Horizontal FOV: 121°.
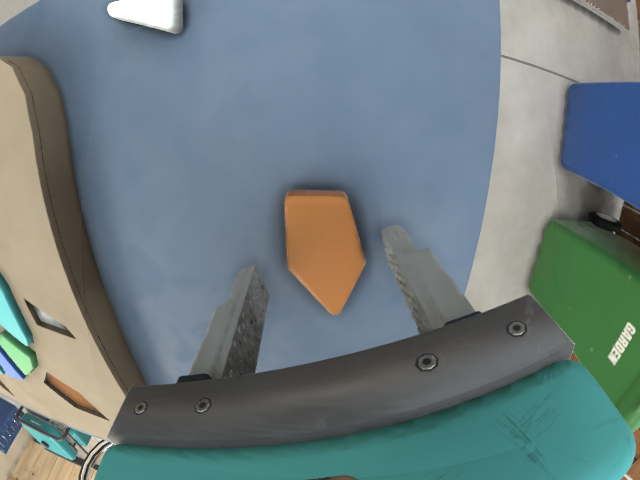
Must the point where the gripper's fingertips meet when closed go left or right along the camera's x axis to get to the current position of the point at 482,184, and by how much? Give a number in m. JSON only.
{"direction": "right", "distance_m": 0.093}

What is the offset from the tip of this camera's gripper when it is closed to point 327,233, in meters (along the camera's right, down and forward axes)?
(0.002, -0.016, 0.001)

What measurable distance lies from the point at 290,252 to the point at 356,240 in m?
0.035

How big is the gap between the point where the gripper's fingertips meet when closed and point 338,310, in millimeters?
37

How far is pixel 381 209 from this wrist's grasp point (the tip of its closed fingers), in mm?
45

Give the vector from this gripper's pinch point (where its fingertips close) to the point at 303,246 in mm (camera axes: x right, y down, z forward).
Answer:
(-10, -9, 4)

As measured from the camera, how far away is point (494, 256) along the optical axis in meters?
1.156

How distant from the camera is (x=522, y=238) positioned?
3.690 ft

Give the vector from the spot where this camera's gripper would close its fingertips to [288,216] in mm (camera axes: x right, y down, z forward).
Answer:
(-17, -24, -3)

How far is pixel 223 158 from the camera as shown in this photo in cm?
14.9

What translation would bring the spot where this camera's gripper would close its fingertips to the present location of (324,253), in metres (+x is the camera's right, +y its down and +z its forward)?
(0.001, -0.005, 0.006)

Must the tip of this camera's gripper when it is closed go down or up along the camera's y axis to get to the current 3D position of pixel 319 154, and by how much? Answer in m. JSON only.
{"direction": "up", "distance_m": 0.056}

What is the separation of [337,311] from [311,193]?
0.232ft

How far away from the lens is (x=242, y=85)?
13.4cm

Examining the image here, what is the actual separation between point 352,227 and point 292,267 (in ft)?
0.126

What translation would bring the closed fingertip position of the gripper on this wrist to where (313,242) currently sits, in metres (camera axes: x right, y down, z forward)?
(-0.005, -0.011, 0.003)

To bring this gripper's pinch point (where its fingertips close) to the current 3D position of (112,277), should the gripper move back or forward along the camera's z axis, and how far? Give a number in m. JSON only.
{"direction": "forward", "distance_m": 0.026}

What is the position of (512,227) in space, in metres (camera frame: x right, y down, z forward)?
(0.810, -0.053, 1.102)

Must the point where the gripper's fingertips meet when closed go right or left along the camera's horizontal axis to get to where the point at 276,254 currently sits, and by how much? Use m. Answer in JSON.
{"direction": "left", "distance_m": 0.026}

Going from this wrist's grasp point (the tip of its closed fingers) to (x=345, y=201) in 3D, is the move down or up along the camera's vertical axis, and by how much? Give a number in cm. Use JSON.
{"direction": "up", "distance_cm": 3.1}
